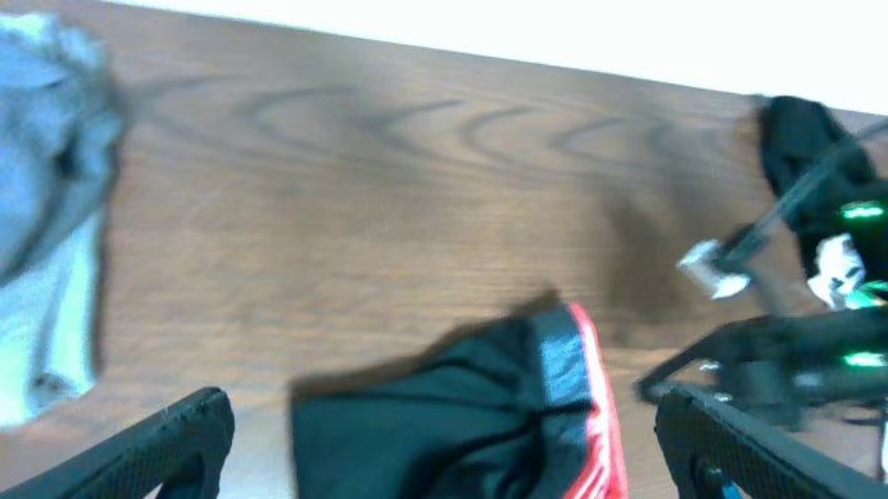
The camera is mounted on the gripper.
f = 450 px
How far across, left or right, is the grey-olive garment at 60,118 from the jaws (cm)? Looks like 25.1 centimetres left.
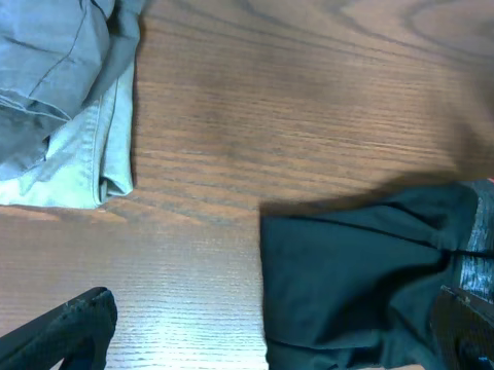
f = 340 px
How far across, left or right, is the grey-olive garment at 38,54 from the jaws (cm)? Looks like 17.7 centimetres left.
